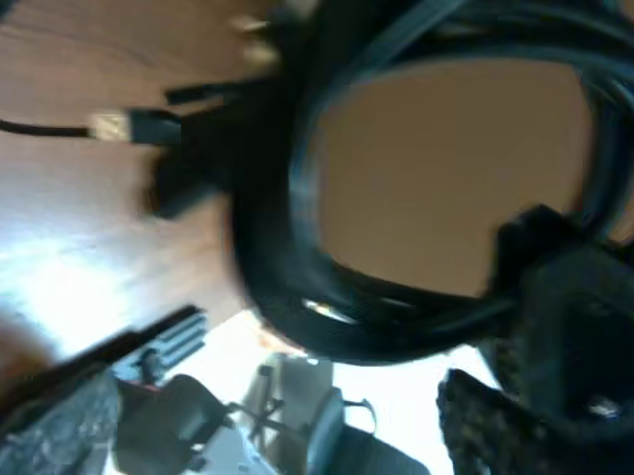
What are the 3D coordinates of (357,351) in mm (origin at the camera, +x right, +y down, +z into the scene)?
(12, 35, 132)

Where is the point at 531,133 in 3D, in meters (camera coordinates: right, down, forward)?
(0.336, -0.163, 0.694)

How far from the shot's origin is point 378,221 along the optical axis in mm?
824

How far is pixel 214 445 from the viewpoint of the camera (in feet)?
1.186

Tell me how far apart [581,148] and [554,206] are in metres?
0.093

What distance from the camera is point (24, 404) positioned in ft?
1.259

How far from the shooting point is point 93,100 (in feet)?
1.347

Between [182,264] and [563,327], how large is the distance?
514 mm

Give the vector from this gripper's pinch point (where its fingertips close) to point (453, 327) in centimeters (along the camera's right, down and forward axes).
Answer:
(4.9, -0.6, 3.8)

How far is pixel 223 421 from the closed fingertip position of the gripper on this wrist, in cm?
32.2

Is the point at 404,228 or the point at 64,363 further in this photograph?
the point at 404,228

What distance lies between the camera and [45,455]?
6.2cm

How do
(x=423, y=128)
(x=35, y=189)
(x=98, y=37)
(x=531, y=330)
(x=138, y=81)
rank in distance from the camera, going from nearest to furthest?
(x=531, y=330) < (x=35, y=189) < (x=98, y=37) < (x=138, y=81) < (x=423, y=128)

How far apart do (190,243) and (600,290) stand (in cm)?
52.6

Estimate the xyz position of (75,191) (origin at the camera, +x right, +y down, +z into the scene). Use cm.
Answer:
(-23.8, -4.5, 40.6)

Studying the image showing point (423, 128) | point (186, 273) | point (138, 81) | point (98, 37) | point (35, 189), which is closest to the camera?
point (35, 189)

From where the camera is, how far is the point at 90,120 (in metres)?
0.410

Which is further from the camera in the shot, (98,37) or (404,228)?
(404,228)

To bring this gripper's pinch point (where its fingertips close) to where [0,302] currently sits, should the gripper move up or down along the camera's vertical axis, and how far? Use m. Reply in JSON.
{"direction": "down", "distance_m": 0.023}

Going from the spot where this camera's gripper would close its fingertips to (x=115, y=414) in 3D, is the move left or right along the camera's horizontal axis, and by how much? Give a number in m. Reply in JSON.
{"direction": "left", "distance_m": 0.037}

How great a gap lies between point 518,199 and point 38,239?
0.672 m

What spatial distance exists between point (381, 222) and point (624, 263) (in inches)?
27.95

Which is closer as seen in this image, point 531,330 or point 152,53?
point 531,330

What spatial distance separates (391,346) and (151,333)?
1.528ft

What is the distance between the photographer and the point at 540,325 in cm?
12.2

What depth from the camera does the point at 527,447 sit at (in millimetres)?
68

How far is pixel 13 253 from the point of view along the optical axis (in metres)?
0.356
